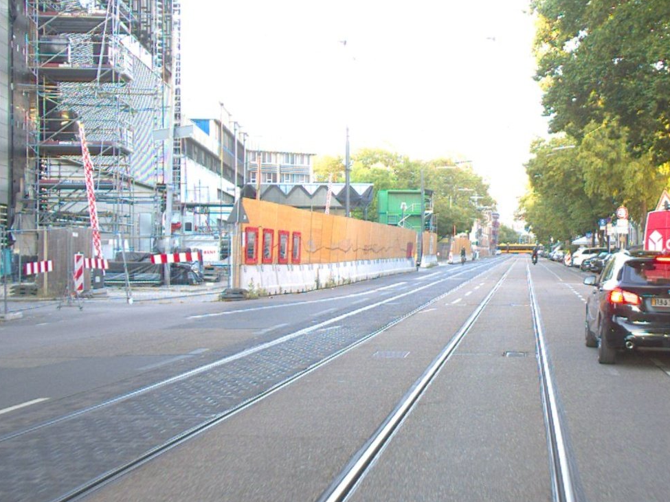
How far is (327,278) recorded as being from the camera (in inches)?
1867

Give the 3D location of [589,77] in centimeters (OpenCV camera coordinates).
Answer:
(702, -458, 3017)

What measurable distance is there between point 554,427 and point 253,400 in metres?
3.43

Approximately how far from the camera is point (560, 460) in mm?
7978

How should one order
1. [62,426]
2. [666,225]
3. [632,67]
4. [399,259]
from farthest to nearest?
[399,259]
[632,67]
[666,225]
[62,426]

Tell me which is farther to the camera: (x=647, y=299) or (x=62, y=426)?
(x=647, y=299)

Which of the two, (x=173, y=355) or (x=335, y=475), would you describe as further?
(x=173, y=355)

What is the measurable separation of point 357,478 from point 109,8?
1641 inches

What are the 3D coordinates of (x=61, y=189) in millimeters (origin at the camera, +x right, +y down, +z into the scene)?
(-11773, -2550, 49822)

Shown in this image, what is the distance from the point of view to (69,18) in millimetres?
46738

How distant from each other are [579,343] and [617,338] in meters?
2.96

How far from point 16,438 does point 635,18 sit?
15676 millimetres

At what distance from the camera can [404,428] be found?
957 centimetres

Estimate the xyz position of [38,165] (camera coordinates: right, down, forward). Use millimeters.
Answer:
(-12853, -3553, 50207)

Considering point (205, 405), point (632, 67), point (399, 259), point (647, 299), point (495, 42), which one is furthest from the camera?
point (399, 259)

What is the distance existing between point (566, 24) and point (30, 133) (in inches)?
1248

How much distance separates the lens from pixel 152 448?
28.5ft

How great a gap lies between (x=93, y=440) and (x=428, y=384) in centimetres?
475

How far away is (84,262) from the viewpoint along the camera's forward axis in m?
34.2

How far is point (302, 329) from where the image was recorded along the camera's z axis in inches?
845

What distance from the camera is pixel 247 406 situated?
10939 millimetres

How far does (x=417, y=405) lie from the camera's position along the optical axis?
11.0 meters

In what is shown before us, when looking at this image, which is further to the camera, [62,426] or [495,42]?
[495,42]
